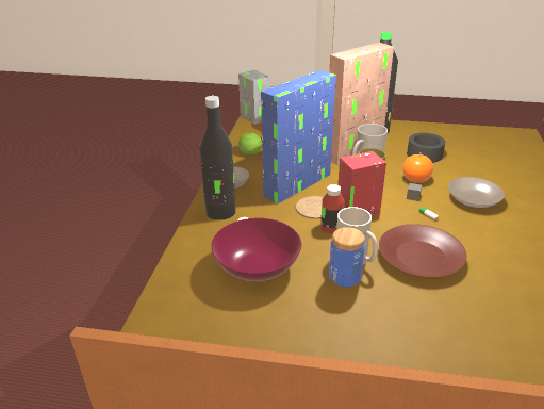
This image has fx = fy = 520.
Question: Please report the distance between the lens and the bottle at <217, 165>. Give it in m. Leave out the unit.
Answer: 1.20

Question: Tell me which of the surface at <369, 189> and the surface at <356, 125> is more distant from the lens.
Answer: surface at <356, 125>

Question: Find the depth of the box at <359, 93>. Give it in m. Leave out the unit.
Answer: 1.43

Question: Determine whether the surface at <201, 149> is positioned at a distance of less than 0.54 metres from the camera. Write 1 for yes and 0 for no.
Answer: 0

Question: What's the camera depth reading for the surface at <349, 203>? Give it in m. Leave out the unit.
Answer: 1.24

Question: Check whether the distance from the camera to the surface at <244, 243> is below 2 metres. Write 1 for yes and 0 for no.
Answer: 1

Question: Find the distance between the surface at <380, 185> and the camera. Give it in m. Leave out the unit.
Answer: 1.25

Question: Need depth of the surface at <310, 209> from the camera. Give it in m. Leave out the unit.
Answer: 1.31

